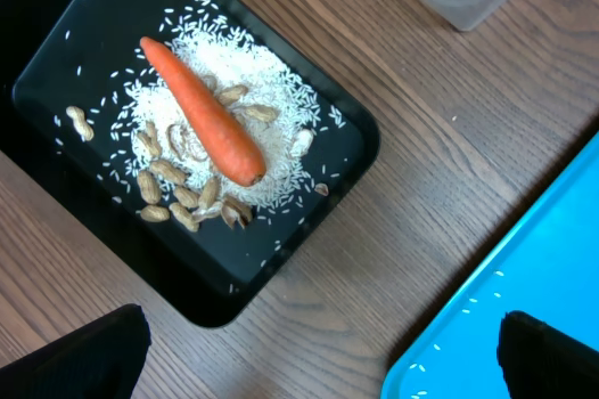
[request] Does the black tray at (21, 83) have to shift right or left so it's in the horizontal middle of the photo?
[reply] right
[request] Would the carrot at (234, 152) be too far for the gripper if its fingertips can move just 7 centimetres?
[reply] yes
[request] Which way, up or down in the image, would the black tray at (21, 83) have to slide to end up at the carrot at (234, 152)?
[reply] down
